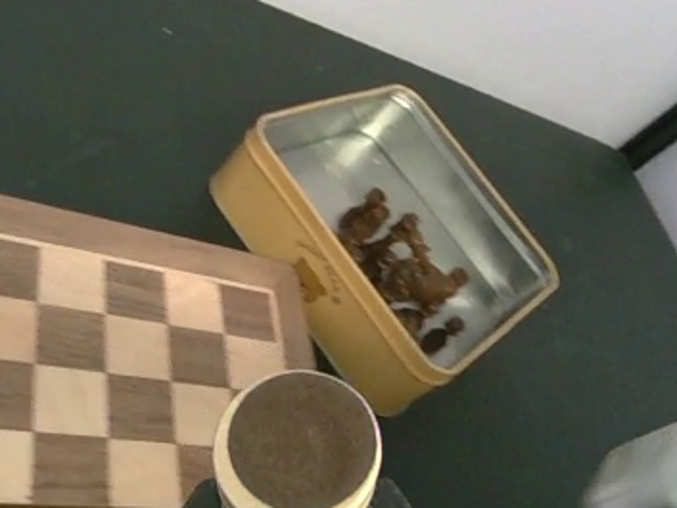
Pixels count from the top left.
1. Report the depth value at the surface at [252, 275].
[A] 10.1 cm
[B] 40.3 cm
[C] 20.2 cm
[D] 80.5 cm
[B] 40.3 cm
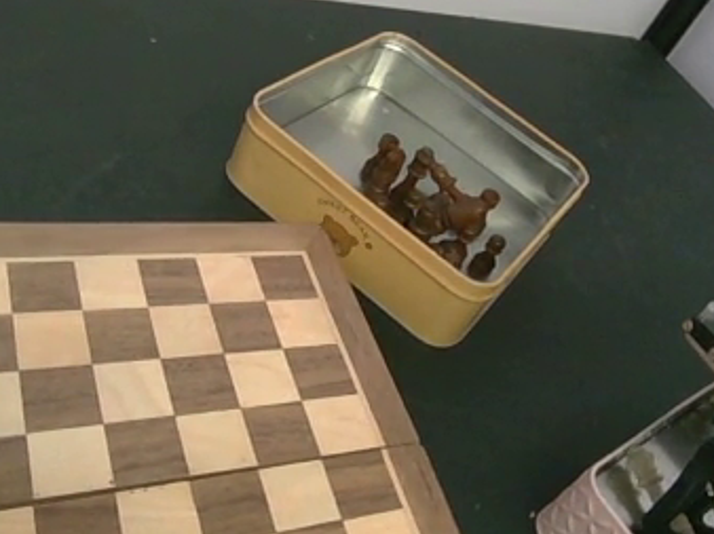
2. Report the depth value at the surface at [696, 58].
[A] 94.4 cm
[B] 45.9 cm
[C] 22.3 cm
[A] 94.4 cm
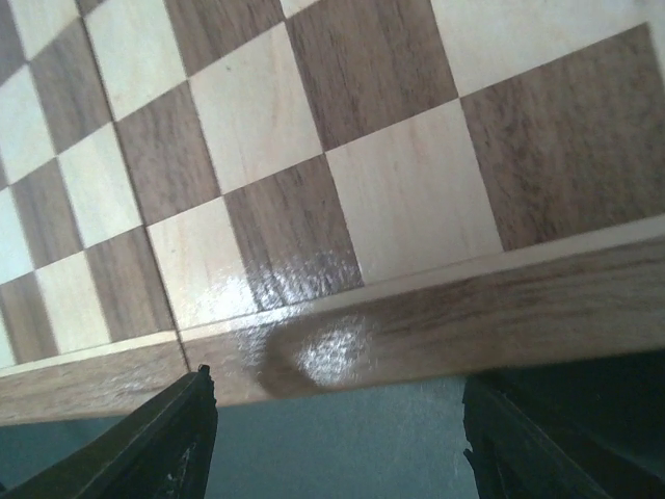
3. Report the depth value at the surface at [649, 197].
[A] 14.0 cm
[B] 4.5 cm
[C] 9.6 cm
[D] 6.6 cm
[D] 6.6 cm
